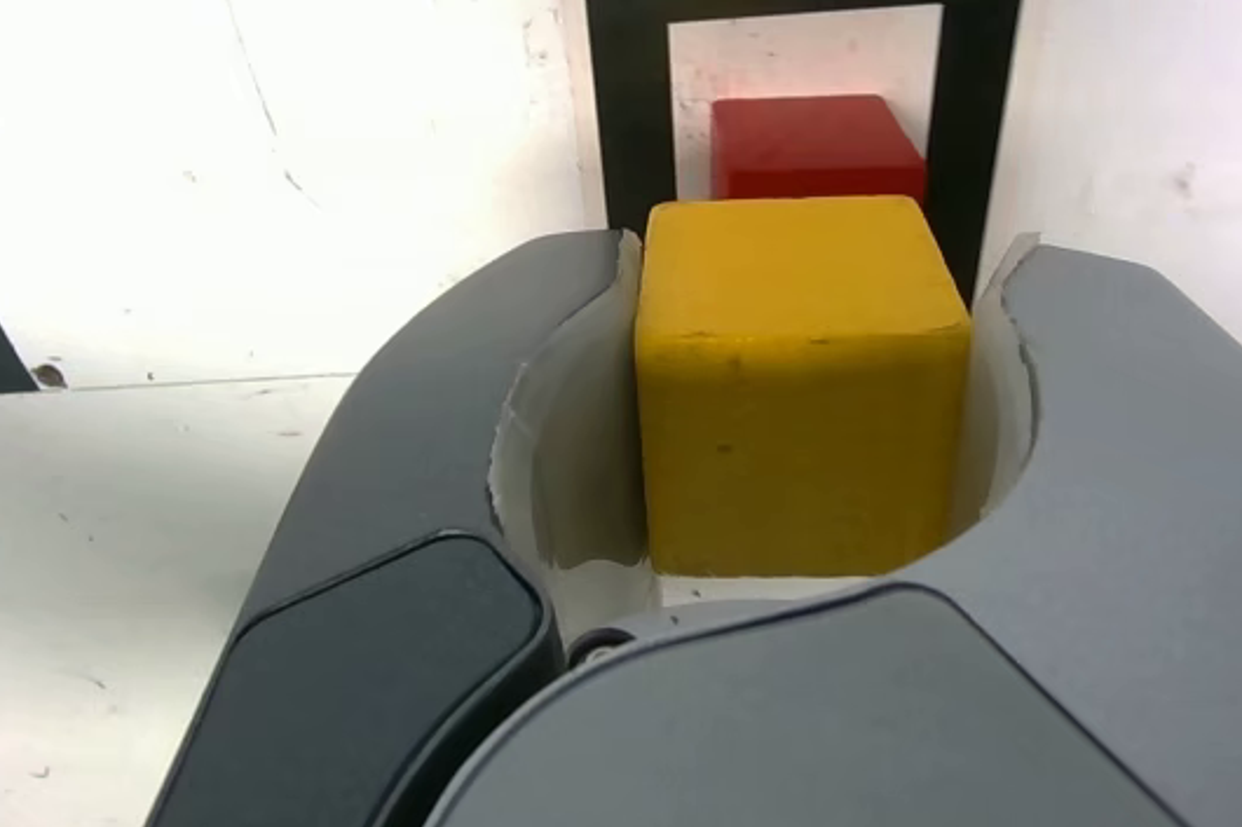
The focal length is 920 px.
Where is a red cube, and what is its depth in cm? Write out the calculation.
Location: (821, 144)
Edge pixels: (712, 144), (914, 149)
Span in the image = √((914 − 712)² + (149 − 144)²) = 202 px
True span ≈ 4.2 cm
Depth = focal length × true span ÷ span in the image = 920 × 4.2 ÷ 202 = 19.1 cm
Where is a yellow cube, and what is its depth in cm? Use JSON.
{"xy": [774, 483], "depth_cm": 11.2}
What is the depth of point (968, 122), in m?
0.219
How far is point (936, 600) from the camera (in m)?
0.061
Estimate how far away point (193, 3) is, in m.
0.202
